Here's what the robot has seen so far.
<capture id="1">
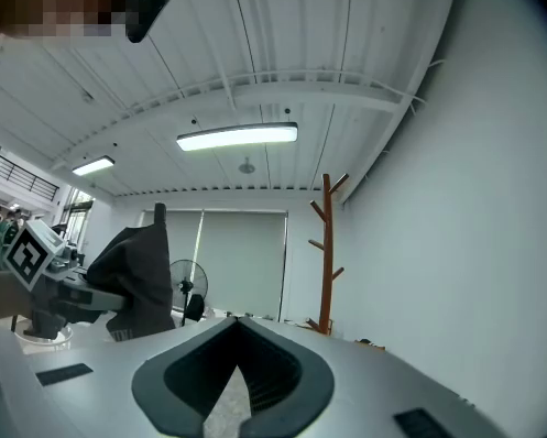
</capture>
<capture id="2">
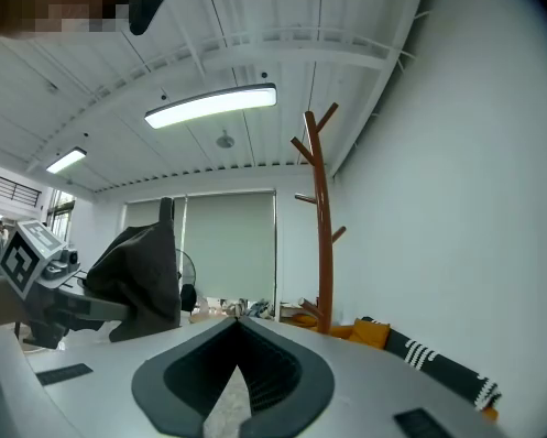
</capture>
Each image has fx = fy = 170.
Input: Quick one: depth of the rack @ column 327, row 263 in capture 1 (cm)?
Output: Roughly 57 centimetres.
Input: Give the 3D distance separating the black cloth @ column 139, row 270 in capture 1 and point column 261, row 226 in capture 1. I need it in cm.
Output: Roughly 289 centimetres.
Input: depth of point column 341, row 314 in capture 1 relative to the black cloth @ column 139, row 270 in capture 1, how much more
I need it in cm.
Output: Roughly 216 centimetres.
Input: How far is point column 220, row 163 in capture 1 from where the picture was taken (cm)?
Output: Roughly 239 centimetres.
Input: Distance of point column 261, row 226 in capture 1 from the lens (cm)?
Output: Roughly 307 centimetres.
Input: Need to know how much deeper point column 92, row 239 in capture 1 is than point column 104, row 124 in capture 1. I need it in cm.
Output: Roughly 154 centimetres.
